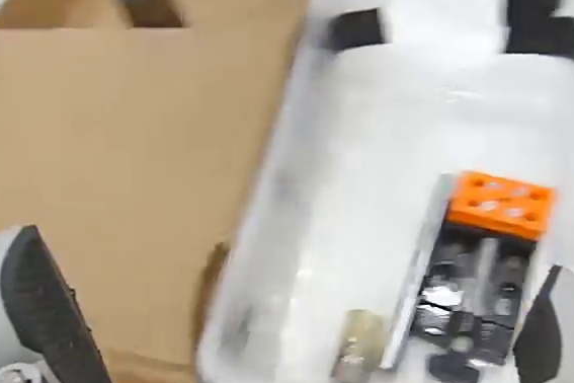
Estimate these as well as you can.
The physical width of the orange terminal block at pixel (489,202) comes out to 36 mm.
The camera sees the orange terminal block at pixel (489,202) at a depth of 299 mm.
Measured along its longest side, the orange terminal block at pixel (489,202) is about 58 mm.
